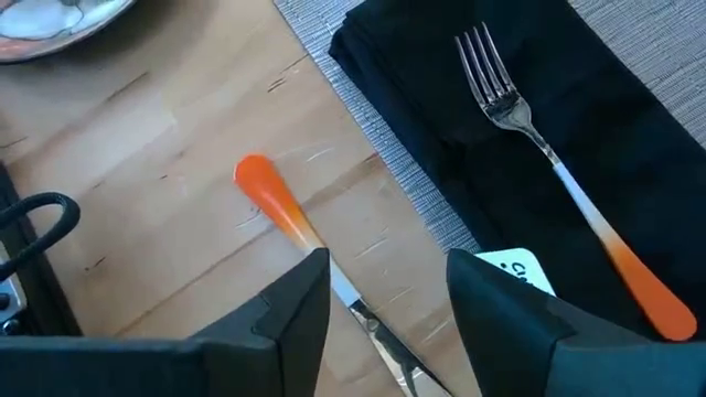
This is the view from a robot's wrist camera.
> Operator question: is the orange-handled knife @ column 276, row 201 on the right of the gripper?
no
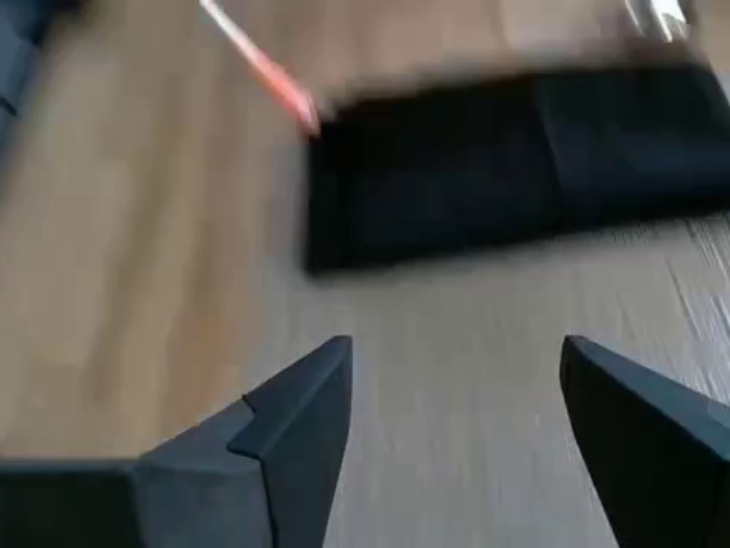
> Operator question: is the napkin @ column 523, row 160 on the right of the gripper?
yes
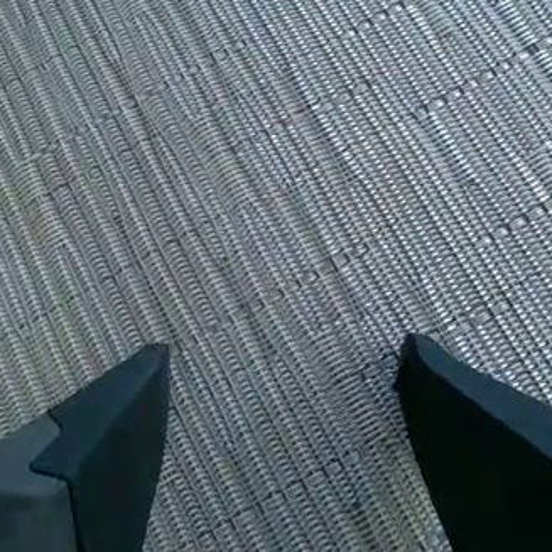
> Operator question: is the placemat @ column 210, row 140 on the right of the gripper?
no
